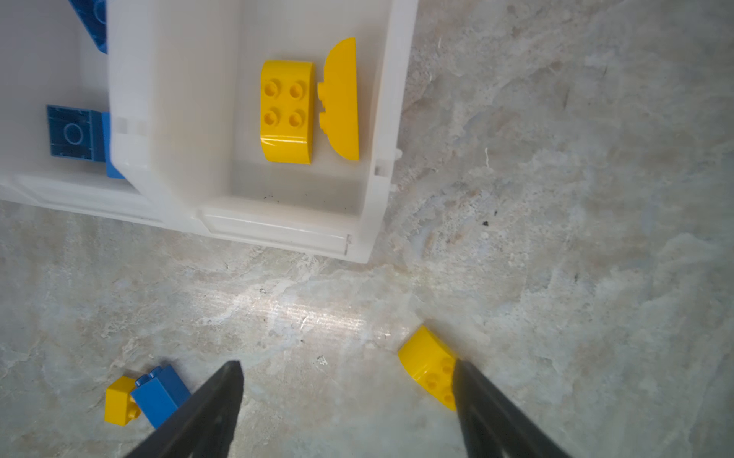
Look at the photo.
| the loose yellow curved brick at [427, 367] ahead of fingertips along the tool axis (centimetres) | 6.6 |
| end-effector offset to the blue rectangular brick at [161, 395] (centimetres) | left by 15.6 / down by 12.7 / forward by 7.4 |
| fingertips to the small yellow square brick at [120, 400] (centimetres) | left by 19.4 / down by 13.5 / forward by 7.5 |
| the loose yellow curved brick at [427, 367] left-right relation to gripper | right |
